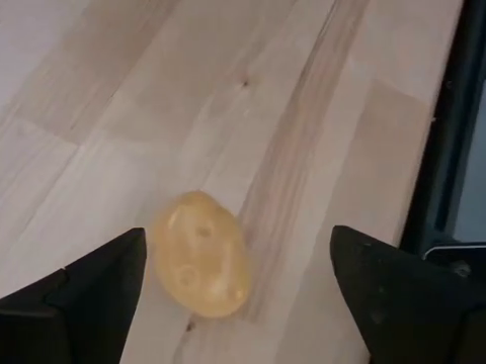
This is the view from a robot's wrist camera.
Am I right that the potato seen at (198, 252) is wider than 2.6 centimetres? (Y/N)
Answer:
Y.
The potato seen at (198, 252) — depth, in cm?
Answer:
Depth: 14.0 centimetres.
